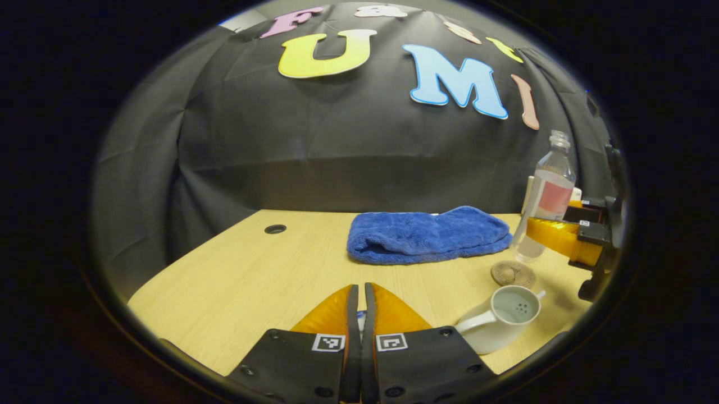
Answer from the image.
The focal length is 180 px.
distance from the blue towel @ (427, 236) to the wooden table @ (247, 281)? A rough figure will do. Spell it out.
Thirty-four centimetres.
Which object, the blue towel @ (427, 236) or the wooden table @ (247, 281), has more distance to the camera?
The blue towel.
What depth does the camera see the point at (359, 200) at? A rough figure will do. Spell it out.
Fifty-four centimetres.
